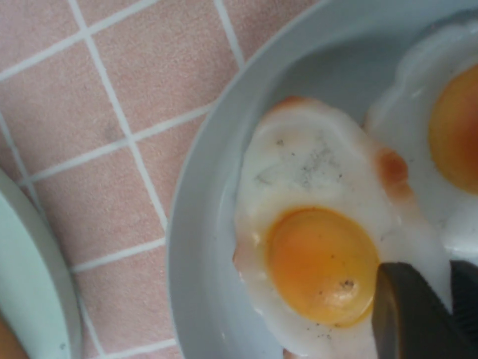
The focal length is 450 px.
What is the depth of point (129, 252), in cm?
17.6
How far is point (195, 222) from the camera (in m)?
0.152
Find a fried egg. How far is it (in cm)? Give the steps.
Pixel: (328, 218)
Edges: (238, 270), (411, 191)
Size in pixels = √((411 - 238)² + (270 - 191)²) = 190 px
Actual size ≈ 5.8 cm
Depth = focal length × actual size / size in pixels = 450 × 5.8 / 190 = 13.7 cm
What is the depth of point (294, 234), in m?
0.132
